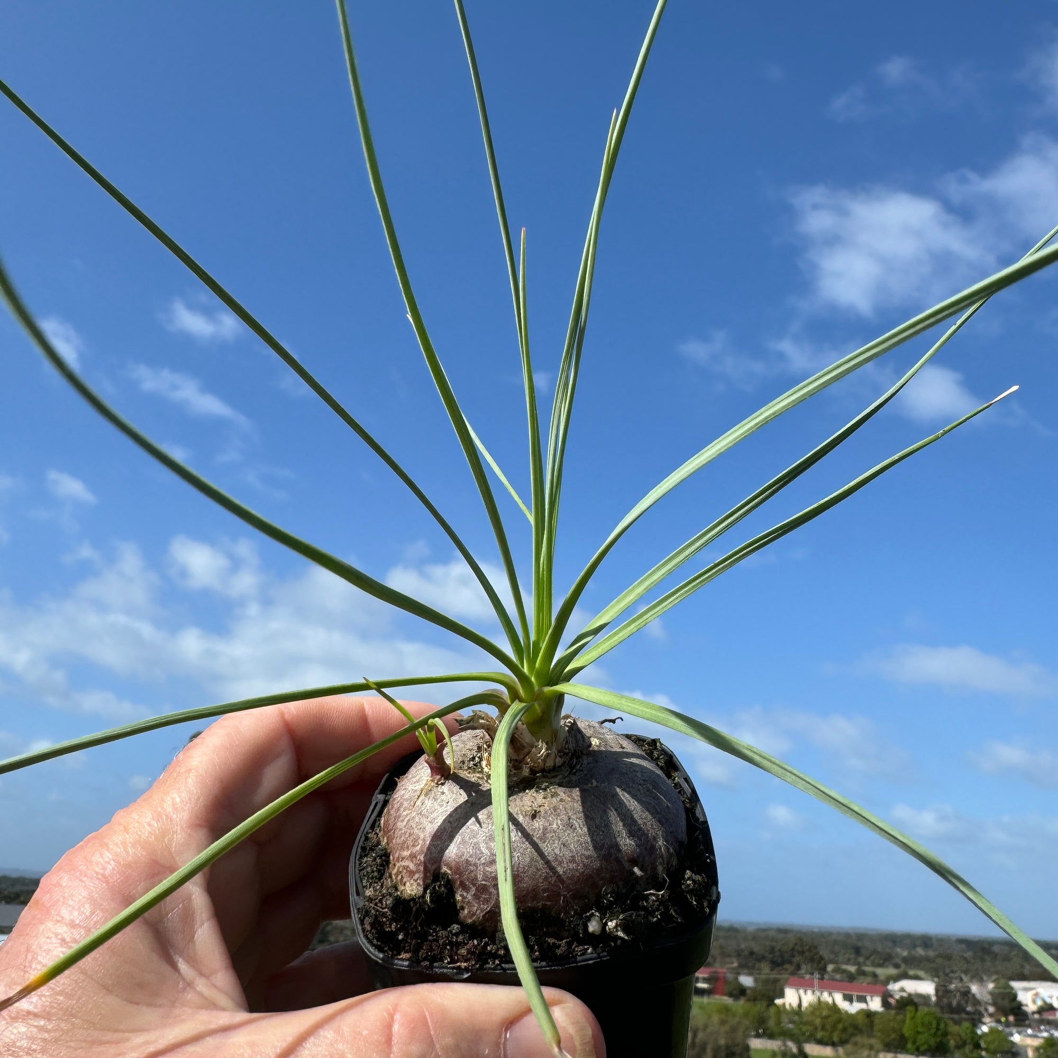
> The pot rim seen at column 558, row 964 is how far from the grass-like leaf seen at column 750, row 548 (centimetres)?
8.0 centimetres
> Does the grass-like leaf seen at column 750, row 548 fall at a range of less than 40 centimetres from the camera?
Yes
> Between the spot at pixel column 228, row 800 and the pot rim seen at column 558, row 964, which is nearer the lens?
The pot rim seen at column 558, row 964
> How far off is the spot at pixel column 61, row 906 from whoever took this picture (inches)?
7.4 inches
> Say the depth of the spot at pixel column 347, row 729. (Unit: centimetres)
25.2 centimetres
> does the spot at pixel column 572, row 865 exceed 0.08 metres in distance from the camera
Yes
